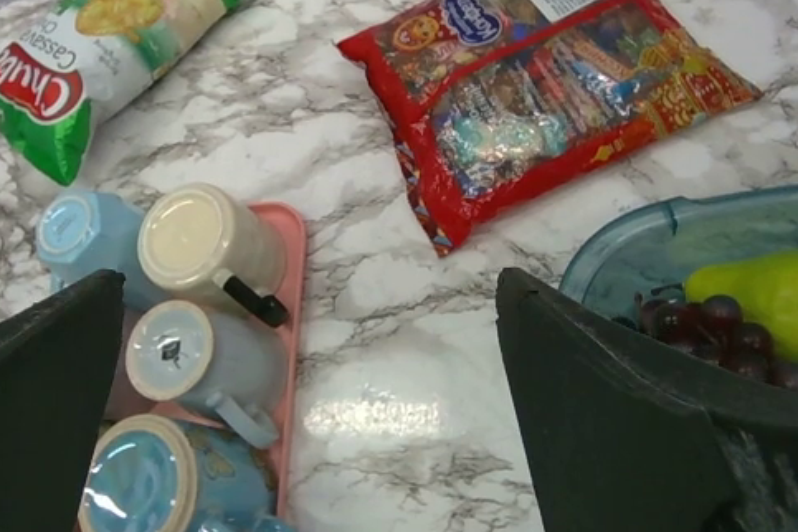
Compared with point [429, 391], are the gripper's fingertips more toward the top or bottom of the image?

top

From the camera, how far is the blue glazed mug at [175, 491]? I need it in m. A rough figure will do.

0.36 m

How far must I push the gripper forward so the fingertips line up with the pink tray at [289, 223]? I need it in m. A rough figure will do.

0.25 m

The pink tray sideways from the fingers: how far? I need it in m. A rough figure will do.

left by 0.03 m

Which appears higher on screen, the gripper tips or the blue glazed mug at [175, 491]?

the gripper tips

